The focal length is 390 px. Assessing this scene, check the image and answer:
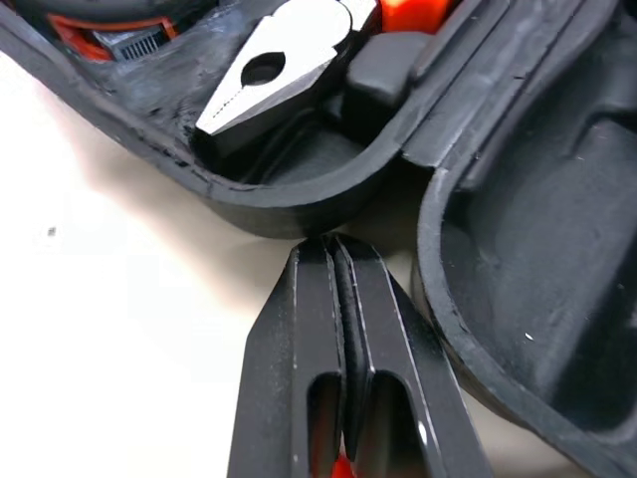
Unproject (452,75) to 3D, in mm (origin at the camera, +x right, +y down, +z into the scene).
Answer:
(29, -35, 84)

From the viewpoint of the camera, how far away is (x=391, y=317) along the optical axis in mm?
64

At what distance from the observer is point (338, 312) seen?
0.064 m

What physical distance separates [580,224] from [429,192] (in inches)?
2.29

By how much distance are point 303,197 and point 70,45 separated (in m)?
0.093

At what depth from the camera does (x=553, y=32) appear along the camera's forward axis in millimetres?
91

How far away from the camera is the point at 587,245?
103 millimetres

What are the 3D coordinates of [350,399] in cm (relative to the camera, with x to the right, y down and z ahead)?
(0.5, 2.5, 6.2)

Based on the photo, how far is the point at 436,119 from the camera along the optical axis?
0.264ft

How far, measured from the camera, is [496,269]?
0.098 metres

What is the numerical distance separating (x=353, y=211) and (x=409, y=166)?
0.050ft

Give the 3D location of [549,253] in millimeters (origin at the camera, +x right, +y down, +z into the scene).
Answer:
(60, 3, 102)

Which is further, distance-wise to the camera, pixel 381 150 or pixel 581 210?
pixel 581 210

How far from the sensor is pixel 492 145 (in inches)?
3.14

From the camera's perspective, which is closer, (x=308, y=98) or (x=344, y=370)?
(x=344, y=370)

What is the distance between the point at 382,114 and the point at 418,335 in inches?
2.08

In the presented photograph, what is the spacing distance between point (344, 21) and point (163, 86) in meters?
0.049

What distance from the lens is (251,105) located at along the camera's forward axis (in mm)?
91

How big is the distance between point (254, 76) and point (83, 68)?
0.045 meters

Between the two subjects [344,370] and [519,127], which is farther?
[519,127]

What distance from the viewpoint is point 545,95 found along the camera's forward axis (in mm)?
88
